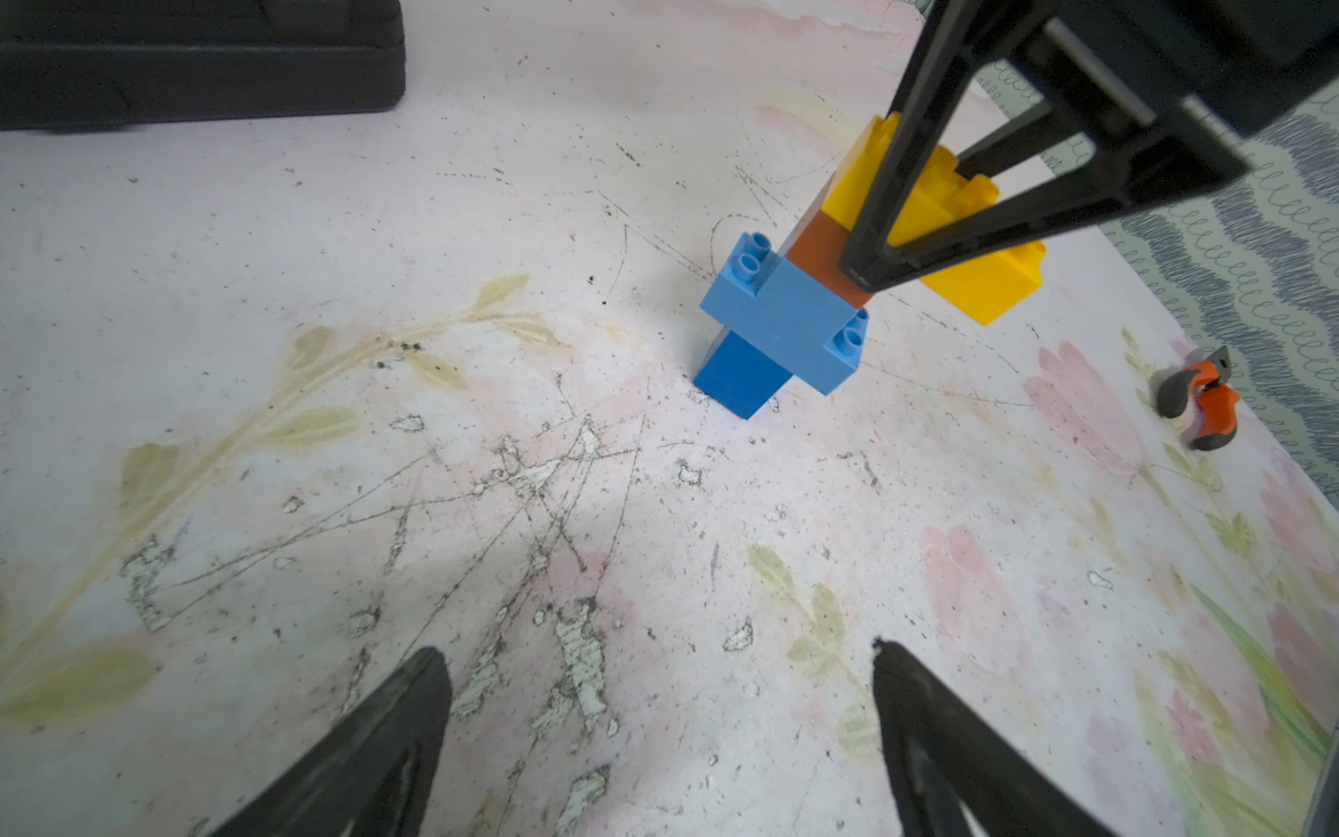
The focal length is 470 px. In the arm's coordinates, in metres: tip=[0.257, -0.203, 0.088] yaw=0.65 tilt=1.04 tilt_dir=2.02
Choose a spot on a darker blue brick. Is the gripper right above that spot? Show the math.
Darker blue brick: at (738, 374)
Spot straight below the gripper: (587, 686)
Gap right in the picture ≈ 0.053 m
Gap up in the picture ≈ 0.113 m
Picture right, in the arm's axes = (cos(yaw), sin(yaw)) = (cos(0.65), sin(0.65)) = (0.796, 0.605)
Picture up, in the arm's axes = (-sin(yaw), cos(yaw)) = (-0.605, 0.796)
Move = gap right × picture right + gap up × picture up = 0.053 × (0.796, 0.605) + 0.113 × (-0.605, 0.796) = (-0.026, 0.122) m
Goal = tip + move = (0.257, -0.203) + (-0.026, 0.122) = (0.231, -0.081) m
Length of the move = √((-0.026)² + 0.122²) = 0.125 m
Lined up (within 0.02 m)? 0.125 ≥ 0.02, so no
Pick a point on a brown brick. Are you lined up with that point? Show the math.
Brown brick: at (816, 254)
Spot straight below the gripper: (587, 686)
Gap right in the picture ≈ 0.049 m
Gap up in the picture ≈ 0.114 m
Picture right, in the arm's axes = (cos(yaw), sin(yaw)) = (cos(0.65), sin(0.65)) = (0.796, 0.605)
Picture up, in the arm's axes = (-sin(yaw), cos(yaw)) = (-0.605, 0.796)
Move = gap right × picture right + gap up × picture up = 0.049 × (0.796, 0.605) + 0.114 × (-0.605, 0.796) = (-0.030, 0.120) m
Goal = tip + move = (0.257, -0.203) + (-0.030, 0.120) = (0.227, -0.083) m
Length of the move = √((-0.030)² + 0.120²) = 0.124 m
Lined up (within 0.02 m)? 0.124 ≥ 0.02, so no
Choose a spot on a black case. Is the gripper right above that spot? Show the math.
Black case: at (197, 66)
Spot straight below the gripper: (587, 686)
Gap right in the picture ≈ -0.170 m
Gap up in the picture ≈ 0.187 m
Picture right, in the arm's axes = (cos(yaw), sin(yaw)) = (cos(0.65), sin(0.65)) = (0.796, 0.605)
Picture up, in the arm's axes = (-sin(yaw), cos(yaw)) = (-0.605, 0.796)
Move = gap right × picture right + gap up × picture up = -0.170 × (0.796, 0.605) + 0.187 × (-0.605, 0.796) = (-0.248, 0.046) m
Goal = tip + move = (0.257, -0.203) + (-0.248, 0.046) = (0.009, -0.157) m
Length of the move = √((-0.248)² + 0.046²) = 0.252 m
Lined up (within 0.02 m)? 0.252 ≥ 0.02, so no
